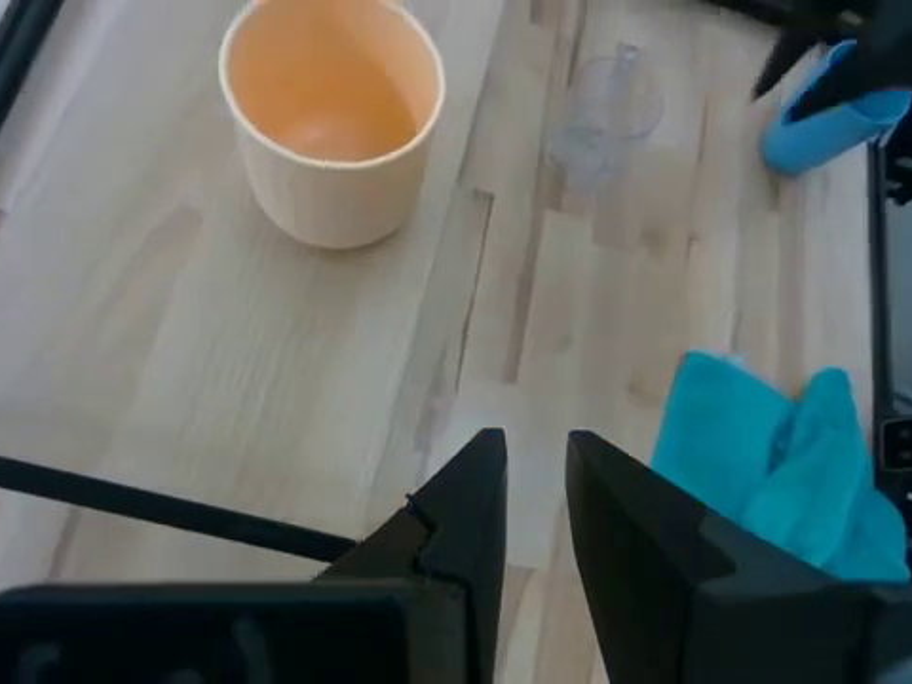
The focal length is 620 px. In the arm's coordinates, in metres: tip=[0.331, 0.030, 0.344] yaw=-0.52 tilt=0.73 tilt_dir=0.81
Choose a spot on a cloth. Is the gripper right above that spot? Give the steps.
Cloth: at (762, 453)
Spot straight below the gripper: (397, 547)
Error right in the picture: about 0.283 m
Error up in the picture: about 0.072 m
Picture right, in the arm's axes = (cos(yaw), sin(yaw)) = (cos(-0.52), sin(-0.52)) = (0.868, -0.497)
Picture up, in the arm's axes = (-sin(yaw), cos(yaw)) = (0.497, 0.868)
Move = error right * picture right + error up * picture up = 0.283 * (0.868, -0.497) + 0.072 * (0.497, 0.868) = (0.281, -0.078) m
New position = tip + move = (0.331, 0.030) + (0.281, -0.078) = (0.612, -0.048) m
Distance to move = sqrt(0.281^2 + (-0.078)^2) = 0.292 m
Lined up (within 0.02 m)? 0.292 >= 0.02, so no
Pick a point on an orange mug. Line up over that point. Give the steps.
Orange mug: at (331, 63)
Spot straight below the gripper: (397, 547)
Error right in the picture: about -0.054 m
Error up in the picture: about 0.194 m
Picture right, in the arm's axes = (cos(yaw), sin(yaw)) = (cos(-0.52), sin(-0.52)) = (0.868, -0.497)
Picture up, in the arm's axes = (-sin(yaw), cos(yaw)) = (0.497, 0.868)
Move = error right * picture right + error up * picture up = -0.054 * (0.868, -0.497) + 0.194 * (0.497, 0.868) = (0.050, 0.195) m
New position = tip + move = (0.331, 0.030) + (0.050, 0.195) = (0.381, 0.225) m
Distance to move = sqrt(0.050^2 + 0.195^2) = 0.201 m
Lined up already (within 0.02 m)? 0.201 >= 0.02, so no
